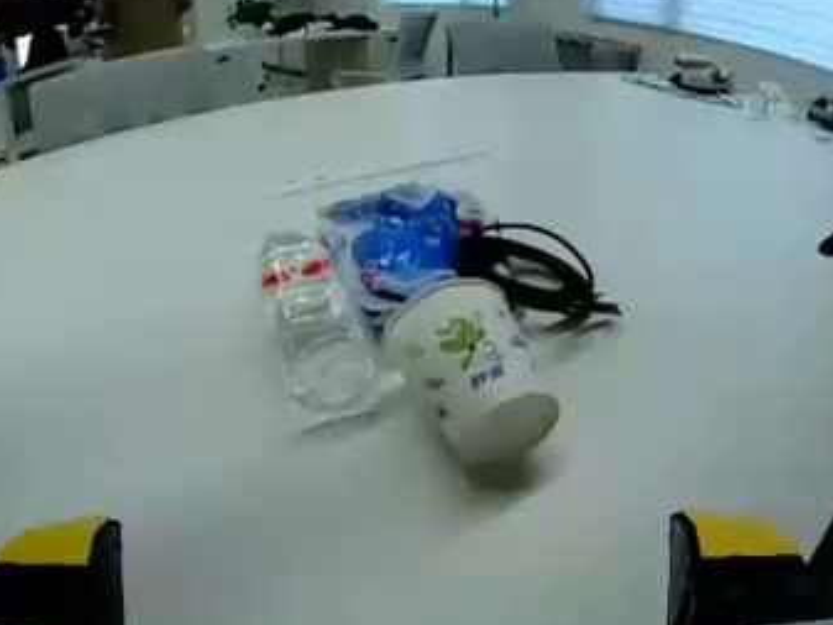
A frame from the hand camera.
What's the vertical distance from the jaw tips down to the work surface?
The tips are 99 mm up.
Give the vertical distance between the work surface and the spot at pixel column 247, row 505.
Its height is 0 mm.
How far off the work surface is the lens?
The camera is at 208 mm.
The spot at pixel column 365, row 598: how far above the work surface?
Its height is 0 mm.
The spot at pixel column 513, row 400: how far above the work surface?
It's 48 mm up.
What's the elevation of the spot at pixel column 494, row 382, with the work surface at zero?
Its height is 51 mm.
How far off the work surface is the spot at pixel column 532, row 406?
It's 42 mm up.
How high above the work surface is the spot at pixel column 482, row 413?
It's 42 mm up.
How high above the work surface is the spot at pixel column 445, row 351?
It's 52 mm up.
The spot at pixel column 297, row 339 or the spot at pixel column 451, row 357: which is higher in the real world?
The spot at pixel column 451, row 357 is higher.
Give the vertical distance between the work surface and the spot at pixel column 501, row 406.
It's 45 mm up.
